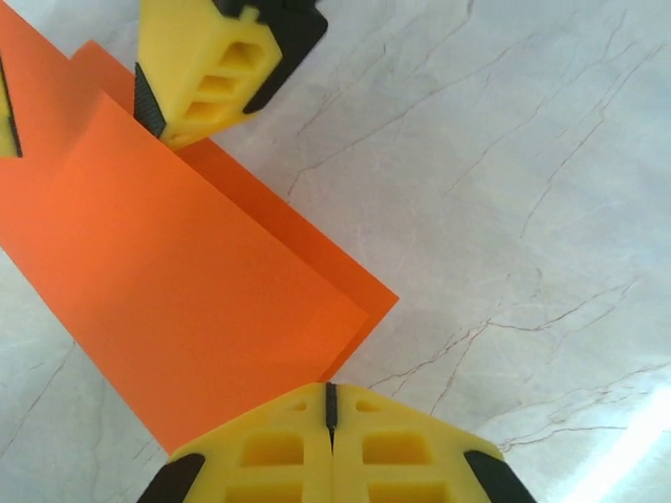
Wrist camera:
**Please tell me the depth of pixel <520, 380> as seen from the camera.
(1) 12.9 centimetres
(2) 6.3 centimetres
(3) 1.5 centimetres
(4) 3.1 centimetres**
(1)

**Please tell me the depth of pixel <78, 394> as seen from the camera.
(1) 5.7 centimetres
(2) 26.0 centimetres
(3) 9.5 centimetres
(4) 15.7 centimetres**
(4)

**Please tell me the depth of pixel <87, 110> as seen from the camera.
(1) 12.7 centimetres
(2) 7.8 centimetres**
(1)

